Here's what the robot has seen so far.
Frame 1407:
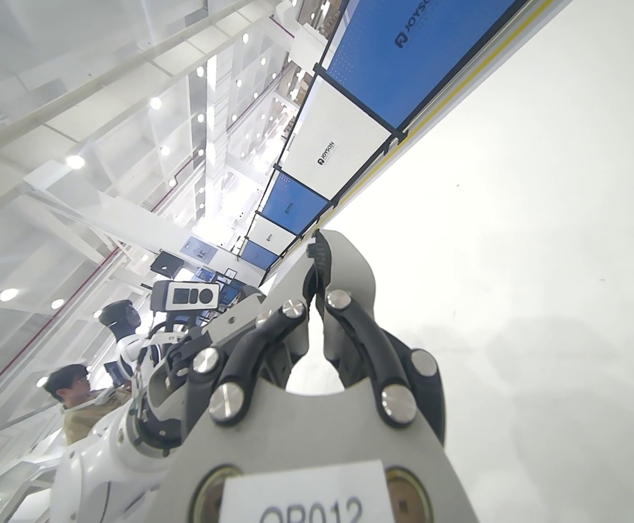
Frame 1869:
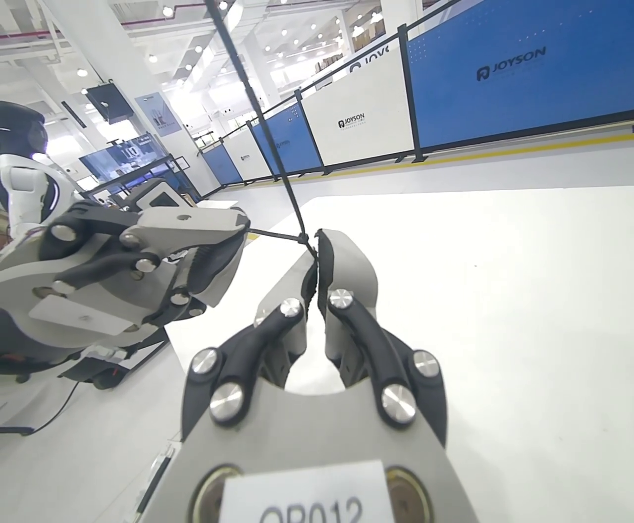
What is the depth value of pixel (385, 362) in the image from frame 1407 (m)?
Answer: 0.07 meters.
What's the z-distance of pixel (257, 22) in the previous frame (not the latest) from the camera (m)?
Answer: 6.20 meters.
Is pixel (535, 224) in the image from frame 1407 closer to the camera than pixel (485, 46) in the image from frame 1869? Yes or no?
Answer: Yes.
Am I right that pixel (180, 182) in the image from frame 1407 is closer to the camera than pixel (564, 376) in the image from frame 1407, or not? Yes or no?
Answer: No.
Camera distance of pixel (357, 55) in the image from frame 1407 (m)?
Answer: 1.92 meters.
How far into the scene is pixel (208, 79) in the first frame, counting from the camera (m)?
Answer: 6.07 meters.
